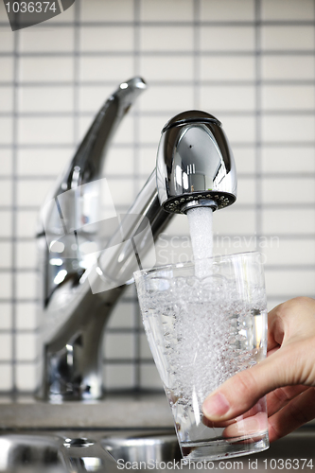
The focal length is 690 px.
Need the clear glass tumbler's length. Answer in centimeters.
12.0cm
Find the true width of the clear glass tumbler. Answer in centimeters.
6.9cm
